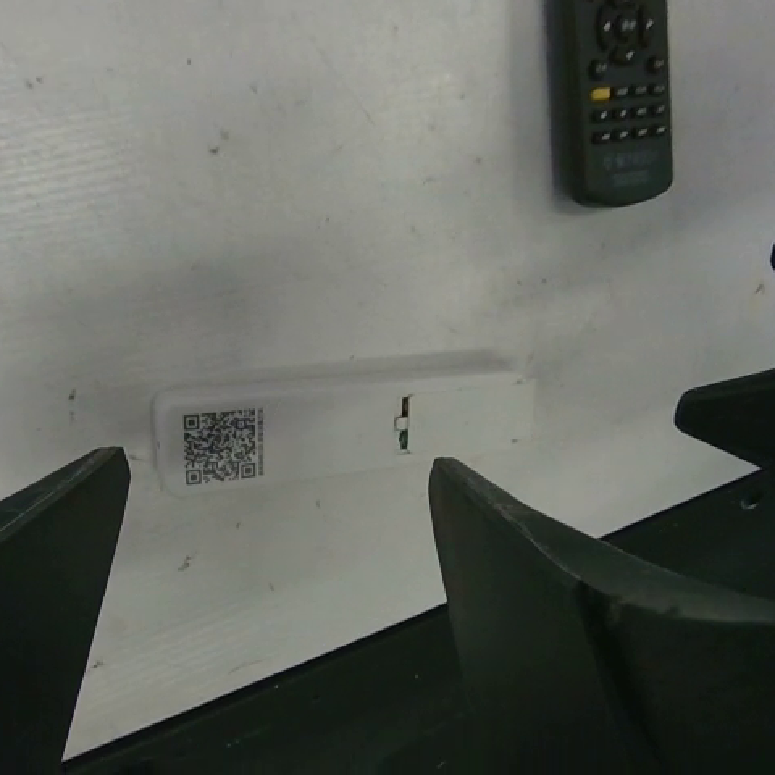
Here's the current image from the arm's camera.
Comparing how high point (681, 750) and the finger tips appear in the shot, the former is lower.
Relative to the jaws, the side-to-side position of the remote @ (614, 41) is 0.12 m right.
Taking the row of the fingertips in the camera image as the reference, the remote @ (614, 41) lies above it.
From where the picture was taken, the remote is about 0.24 m away.
